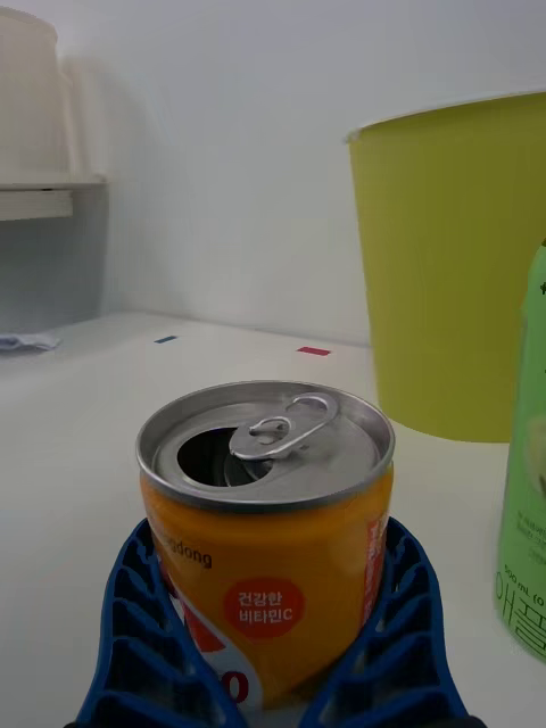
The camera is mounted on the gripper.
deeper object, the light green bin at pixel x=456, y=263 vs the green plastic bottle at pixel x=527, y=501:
the light green bin
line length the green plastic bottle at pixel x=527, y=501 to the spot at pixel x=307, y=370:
35.9 cm
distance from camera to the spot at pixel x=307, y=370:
51.6 cm
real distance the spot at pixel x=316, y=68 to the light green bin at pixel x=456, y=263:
34.3 cm
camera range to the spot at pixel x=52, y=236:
104.1 cm
